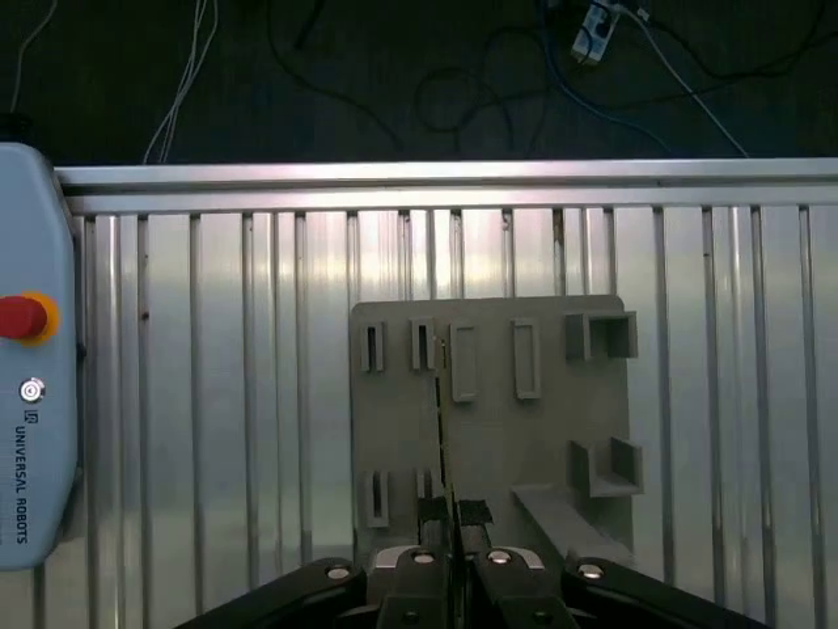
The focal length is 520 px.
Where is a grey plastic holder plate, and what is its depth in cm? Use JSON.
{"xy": [540, 389], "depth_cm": 38.8}
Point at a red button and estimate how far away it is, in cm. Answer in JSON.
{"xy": [21, 313], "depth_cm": 33.4}
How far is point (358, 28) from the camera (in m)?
1.258
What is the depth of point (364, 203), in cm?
39.6
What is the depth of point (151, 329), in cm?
38.9
